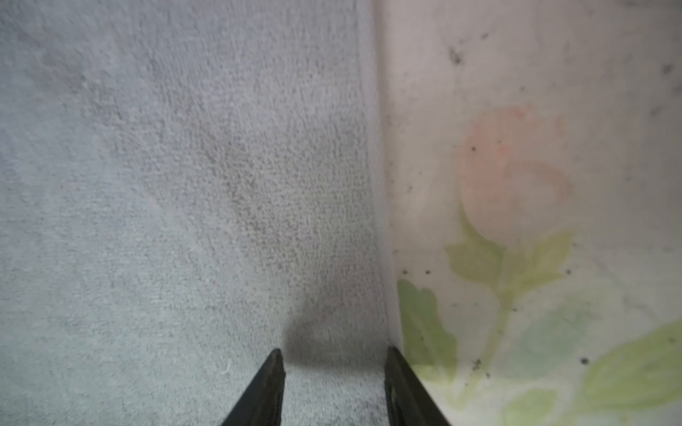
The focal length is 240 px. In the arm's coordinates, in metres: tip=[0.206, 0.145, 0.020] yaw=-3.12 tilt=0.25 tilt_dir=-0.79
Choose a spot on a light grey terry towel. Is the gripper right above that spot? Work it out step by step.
Light grey terry towel: at (193, 243)
Where the gripper would land: (335, 344)
Error right in the picture ≈ -0.055 m
Error up in the picture ≈ 0.042 m
Picture right, in the arm's axes = (cos(yaw), sin(yaw)) = (cos(-3.12), sin(-3.12)) = (-1.000, -0.022)
Picture up, in the arm's axes = (-sin(yaw), cos(yaw)) = (0.022, -1.000)
Move = error right · picture right + error up · picture up = -0.055 · (-1.000, -0.022) + 0.042 · (0.022, -1.000) = (0.056, -0.041) m
Goal = tip + move = (0.206, 0.145) + (0.056, -0.041) = (0.262, 0.104) m
Distance to move = √(0.056² + (-0.041)²) = 0.069 m
Lined up (within 0.02 m)? 0.069 ≥ 0.02, so no
